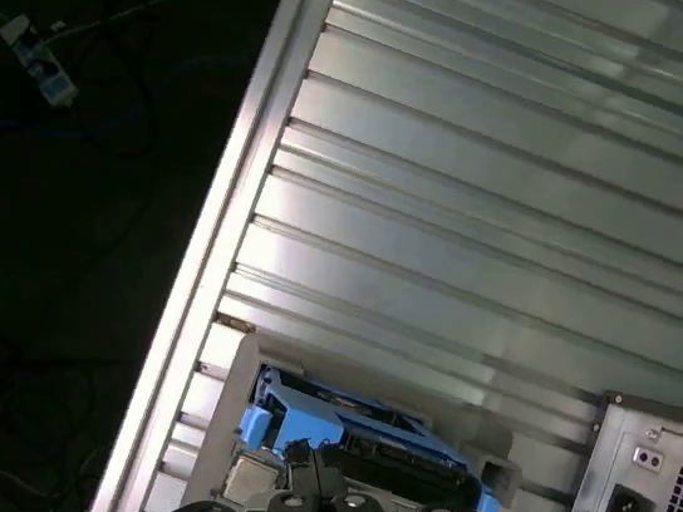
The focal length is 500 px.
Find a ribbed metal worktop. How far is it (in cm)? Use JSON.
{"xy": [445, 230], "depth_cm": 37.9}
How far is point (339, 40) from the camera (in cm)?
38.1
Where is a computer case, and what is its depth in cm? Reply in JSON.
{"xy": [633, 481], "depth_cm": 33.8}
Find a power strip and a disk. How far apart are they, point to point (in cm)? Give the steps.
Power strip: at (37, 60), depth ≈ 115.7 cm
Disk: at (363, 432), depth ≈ 22.8 cm
Difference in the image plane ≈ 85.4 cm
Depth difference = 115.7 − 22.8 = 92.9 cm
Distance = √(difference in the image plane² + depth difference²) = √(85.4² + 92.9²) = 126.2 cm
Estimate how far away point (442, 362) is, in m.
0.376
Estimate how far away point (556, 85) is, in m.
0.385
